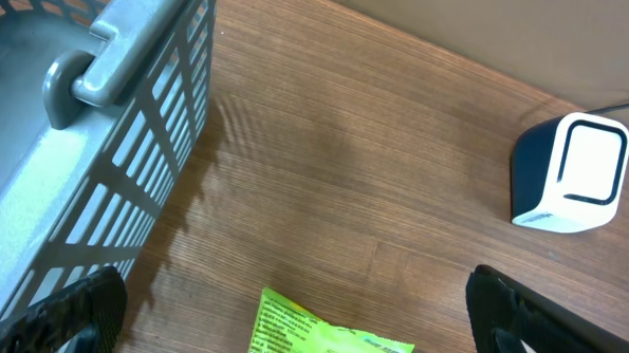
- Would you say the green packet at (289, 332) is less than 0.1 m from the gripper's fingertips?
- no
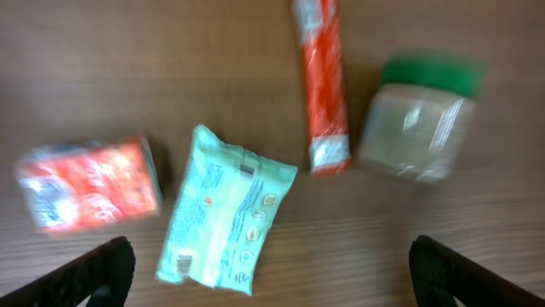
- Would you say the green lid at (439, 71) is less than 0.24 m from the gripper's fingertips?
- yes
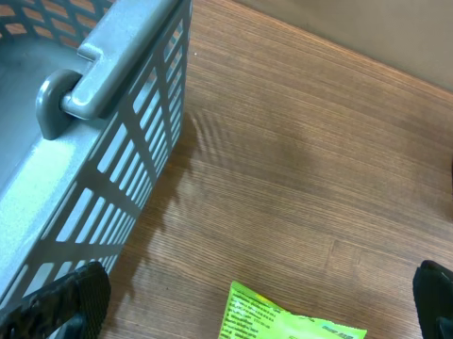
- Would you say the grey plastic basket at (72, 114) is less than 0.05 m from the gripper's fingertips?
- no
